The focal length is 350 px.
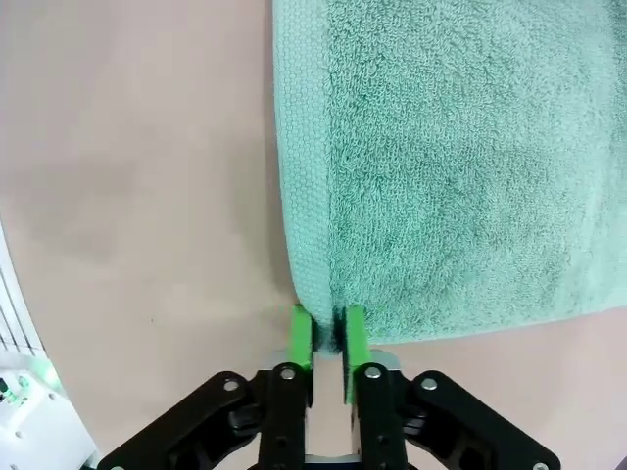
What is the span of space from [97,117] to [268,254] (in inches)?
3.68

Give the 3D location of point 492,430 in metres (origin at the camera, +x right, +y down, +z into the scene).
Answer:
(0.048, 0.050, 0.078)

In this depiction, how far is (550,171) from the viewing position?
0.441ft

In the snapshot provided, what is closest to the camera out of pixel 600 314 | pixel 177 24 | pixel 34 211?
pixel 177 24

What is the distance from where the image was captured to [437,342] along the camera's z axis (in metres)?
0.166

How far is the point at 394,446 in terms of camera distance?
0.254 ft

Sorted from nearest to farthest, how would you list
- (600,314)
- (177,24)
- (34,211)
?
(177,24) < (34,211) < (600,314)

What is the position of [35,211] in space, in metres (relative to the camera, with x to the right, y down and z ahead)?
(-0.136, -0.016, 0.134)

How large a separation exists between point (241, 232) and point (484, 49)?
0.124m

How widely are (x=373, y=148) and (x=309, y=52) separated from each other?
4.3cm

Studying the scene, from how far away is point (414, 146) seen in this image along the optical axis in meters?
0.130

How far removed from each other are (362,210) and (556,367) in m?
0.170

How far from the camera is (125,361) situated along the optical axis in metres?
0.166

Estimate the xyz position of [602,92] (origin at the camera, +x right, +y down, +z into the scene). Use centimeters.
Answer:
(13.8, -7.3, 11.9)

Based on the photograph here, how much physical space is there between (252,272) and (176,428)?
0.077 meters

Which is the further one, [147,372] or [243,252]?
[147,372]

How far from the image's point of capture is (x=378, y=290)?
5.89 inches

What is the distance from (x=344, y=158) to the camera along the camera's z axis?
0.425 ft

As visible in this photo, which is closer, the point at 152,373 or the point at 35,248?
the point at 35,248

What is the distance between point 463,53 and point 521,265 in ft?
0.330

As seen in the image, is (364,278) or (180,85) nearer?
(180,85)

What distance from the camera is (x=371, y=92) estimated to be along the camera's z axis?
4.80 inches

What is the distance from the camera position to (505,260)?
0.149m
